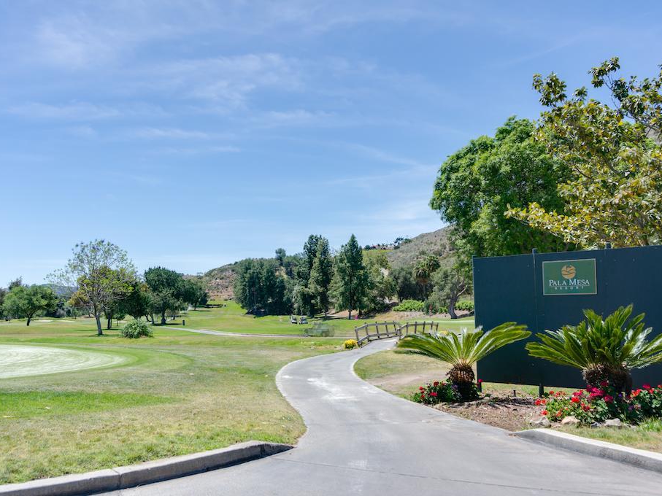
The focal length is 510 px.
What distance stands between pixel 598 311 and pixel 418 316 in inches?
2402

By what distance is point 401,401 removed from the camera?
41.5 feet

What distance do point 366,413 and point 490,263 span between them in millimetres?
4687

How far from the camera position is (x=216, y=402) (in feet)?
37.0

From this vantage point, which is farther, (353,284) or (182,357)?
(353,284)

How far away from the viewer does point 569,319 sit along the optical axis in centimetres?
1131

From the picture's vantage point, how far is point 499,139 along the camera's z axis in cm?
3287

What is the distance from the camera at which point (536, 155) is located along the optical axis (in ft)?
90.6

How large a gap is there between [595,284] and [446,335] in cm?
347

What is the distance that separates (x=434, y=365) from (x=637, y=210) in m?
9.56

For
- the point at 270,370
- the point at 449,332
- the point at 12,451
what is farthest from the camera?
the point at 270,370

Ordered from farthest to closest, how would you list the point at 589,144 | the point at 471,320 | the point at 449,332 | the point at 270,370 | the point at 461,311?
the point at 461,311
the point at 471,320
the point at 270,370
the point at 589,144
the point at 449,332

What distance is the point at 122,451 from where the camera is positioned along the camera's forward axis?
253 inches

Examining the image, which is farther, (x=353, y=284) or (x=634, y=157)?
(x=353, y=284)

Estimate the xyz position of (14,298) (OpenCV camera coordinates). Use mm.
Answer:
(-49128, 7891, 78823)

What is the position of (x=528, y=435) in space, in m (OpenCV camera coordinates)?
(3.20, 3.03, 8.34)

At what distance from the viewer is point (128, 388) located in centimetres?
1289

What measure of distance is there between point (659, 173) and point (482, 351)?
6.58 meters

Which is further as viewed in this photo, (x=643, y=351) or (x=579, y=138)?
(x=579, y=138)

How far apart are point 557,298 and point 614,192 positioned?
594 cm

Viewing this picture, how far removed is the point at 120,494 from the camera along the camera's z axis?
212 inches

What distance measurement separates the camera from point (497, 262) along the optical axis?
1238 centimetres

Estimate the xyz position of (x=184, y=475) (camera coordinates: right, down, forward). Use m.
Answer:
(-1.76, 2.74, 6.13)
